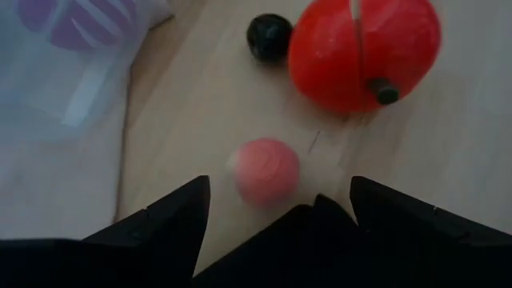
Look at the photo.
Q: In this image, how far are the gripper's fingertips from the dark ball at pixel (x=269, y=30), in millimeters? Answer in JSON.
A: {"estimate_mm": 79}
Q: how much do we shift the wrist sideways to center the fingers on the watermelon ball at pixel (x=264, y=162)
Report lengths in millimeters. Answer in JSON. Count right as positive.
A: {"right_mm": -7}
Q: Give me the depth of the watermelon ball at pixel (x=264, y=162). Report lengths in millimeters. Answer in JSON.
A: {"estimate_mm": 113}
